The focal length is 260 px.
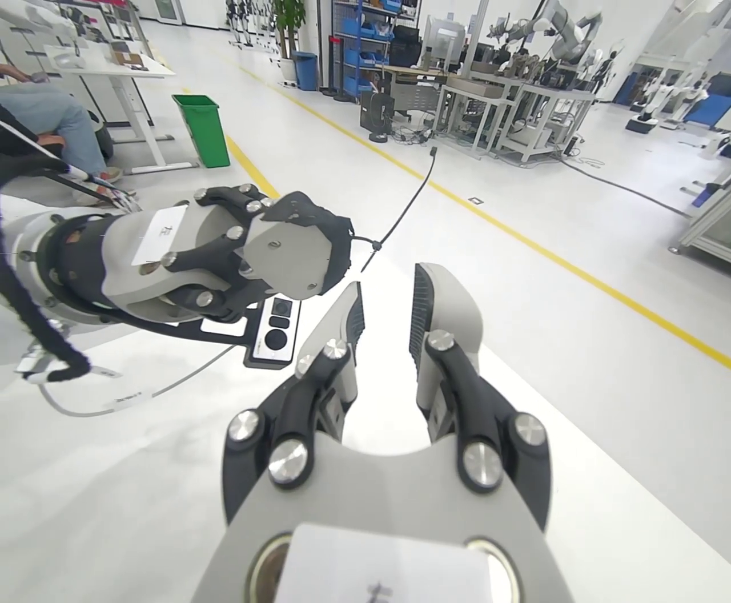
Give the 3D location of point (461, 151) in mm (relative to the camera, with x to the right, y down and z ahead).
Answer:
(1002, -1777, 3453)

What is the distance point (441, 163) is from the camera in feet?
9.995

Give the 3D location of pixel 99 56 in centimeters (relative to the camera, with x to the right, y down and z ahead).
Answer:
(-192.6, -150.6, 167.9)

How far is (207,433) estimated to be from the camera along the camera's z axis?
31.1 cm

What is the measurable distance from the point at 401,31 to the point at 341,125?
5.529 feet

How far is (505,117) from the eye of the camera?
11.073ft

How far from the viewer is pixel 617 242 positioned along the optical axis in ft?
7.285

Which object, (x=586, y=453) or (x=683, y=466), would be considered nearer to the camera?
(x=586, y=453)

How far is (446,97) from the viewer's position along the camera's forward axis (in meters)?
3.653

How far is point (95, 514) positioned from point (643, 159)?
21.117 ft

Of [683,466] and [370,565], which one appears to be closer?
[370,565]

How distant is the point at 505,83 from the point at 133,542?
14.494 feet

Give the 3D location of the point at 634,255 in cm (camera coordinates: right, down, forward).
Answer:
(203.1, -21.8, 209.8)

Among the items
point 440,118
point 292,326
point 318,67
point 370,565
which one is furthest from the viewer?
point 318,67

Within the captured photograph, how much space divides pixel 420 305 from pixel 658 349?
2007 millimetres

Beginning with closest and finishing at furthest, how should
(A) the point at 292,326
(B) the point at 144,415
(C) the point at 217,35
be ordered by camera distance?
(A) the point at 292,326, (B) the point at 144,415, (C) the point at 217,35

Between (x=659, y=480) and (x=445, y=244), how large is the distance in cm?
150.6

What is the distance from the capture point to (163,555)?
238 mm

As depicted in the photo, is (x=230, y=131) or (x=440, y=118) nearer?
(x=230, y=131)

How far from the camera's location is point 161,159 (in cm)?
198.2

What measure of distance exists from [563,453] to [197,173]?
9.021 feet

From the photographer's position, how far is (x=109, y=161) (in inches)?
77.14

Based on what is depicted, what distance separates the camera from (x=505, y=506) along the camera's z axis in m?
0.051
